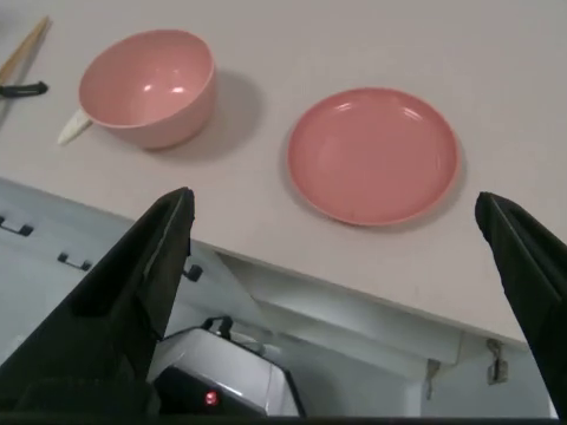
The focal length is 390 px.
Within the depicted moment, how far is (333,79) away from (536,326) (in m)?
0.443

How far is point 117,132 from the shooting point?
387 millimetres

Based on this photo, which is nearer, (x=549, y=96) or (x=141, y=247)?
(x=141, y=247)

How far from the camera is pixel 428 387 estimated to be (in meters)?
0.857

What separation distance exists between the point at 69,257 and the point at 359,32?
100.5cm

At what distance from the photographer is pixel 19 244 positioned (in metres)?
1.412

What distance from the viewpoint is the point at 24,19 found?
0.635 m

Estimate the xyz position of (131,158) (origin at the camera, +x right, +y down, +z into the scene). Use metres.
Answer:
(-0.173, -0.062, 0.453)

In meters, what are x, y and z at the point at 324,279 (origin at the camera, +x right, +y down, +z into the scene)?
(0.038, 0.061, 0.353)

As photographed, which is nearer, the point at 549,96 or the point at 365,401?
the point at 549,96

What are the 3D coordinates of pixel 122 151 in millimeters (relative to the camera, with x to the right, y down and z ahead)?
(-187, -71, 461)

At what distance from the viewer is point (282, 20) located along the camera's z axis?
557mm

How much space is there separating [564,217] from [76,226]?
2.181 feet

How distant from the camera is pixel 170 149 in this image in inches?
17.85

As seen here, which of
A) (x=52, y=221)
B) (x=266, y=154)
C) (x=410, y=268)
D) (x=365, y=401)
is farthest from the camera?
(x=365, y=401)

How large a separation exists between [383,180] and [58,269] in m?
1.292

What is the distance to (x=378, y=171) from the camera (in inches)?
15.98

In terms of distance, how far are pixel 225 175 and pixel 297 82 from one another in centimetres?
16.2

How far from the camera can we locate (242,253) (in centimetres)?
37.6

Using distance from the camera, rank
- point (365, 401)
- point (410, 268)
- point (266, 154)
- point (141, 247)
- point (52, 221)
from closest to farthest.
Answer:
1. point (141, 247)
2. point (410, 268)
3. point (266, 154)
4. point (52, 221)
5. point (365, 401)

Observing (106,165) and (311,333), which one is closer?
(106,165)

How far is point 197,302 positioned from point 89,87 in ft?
2.254

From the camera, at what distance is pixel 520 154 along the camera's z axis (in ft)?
1.304
